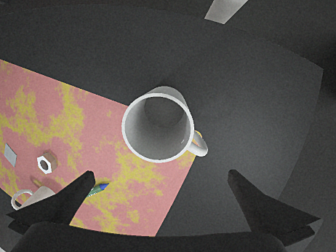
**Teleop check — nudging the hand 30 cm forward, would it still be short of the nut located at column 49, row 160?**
Nope

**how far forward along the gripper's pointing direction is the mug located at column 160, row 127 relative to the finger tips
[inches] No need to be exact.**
6 in

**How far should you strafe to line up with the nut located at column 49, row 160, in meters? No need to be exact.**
Left: 0.24 m

